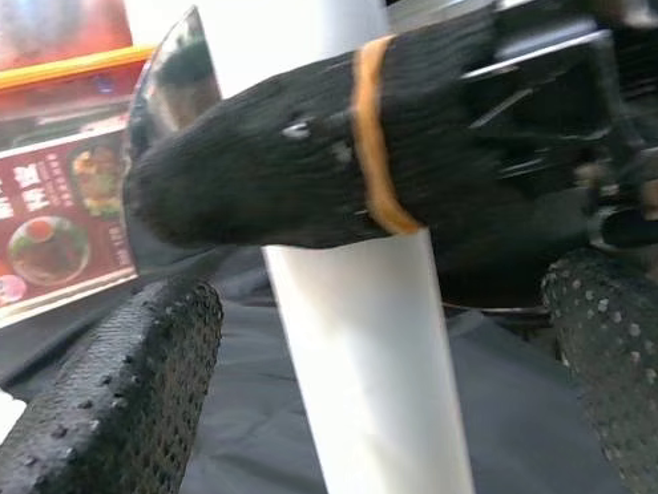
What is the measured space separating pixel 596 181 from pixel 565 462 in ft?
0.675

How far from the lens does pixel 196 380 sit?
86 mm

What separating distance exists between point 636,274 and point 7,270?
2.380 ft

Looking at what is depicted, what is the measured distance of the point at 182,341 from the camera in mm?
81

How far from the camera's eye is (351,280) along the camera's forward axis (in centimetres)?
12.1

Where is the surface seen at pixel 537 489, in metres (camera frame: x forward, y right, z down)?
(0.234, 0.092, 0.107)

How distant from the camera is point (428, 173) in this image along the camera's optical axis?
0.087 meters

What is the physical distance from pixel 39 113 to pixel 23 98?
2.3cm

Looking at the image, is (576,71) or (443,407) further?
(443,407)

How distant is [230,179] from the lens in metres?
0.102

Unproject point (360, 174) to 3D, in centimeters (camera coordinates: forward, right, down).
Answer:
(9.0, 0.5, -1.2)

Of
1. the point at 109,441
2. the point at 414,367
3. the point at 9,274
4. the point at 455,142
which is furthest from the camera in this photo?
the point at 9,274

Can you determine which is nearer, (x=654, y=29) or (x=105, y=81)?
(x=654, y=29)

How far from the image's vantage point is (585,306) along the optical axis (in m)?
0.085

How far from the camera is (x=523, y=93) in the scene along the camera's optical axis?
3.12 inches

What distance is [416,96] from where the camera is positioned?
0.083 m

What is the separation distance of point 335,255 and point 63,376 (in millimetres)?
65

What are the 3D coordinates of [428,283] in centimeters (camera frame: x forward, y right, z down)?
(13.1, 2.4, 0.9)

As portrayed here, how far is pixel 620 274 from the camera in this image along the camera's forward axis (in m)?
0.082

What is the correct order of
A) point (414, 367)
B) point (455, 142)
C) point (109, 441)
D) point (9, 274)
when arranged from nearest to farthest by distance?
point (109, 441), point (455, 142), point (414, 367), point (9, 274)

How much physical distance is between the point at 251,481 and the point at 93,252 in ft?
1.655
